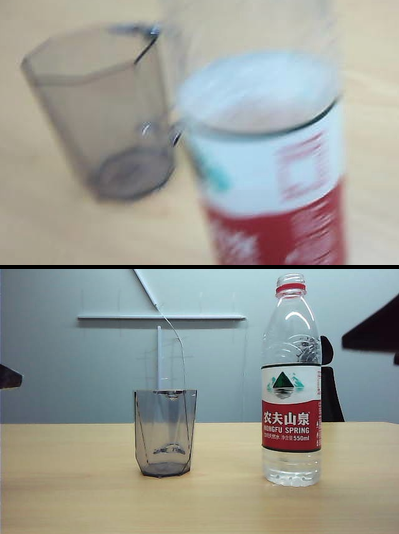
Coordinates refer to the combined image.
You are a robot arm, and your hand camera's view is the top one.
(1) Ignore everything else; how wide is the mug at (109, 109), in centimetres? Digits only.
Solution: 7.0
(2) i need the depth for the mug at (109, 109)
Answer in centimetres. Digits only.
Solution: 28.3
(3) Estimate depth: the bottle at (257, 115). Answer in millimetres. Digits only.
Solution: 163
